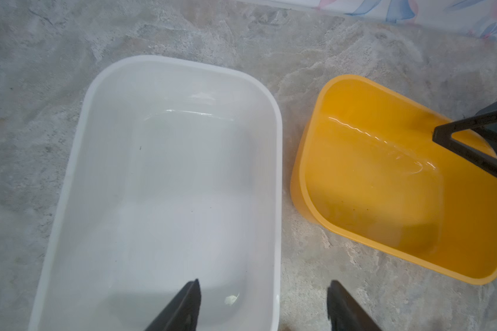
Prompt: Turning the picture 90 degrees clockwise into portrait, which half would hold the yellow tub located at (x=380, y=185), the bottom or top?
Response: bottom

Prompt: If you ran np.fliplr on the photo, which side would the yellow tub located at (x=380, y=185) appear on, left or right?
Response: left

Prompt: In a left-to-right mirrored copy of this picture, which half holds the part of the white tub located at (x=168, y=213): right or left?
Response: right

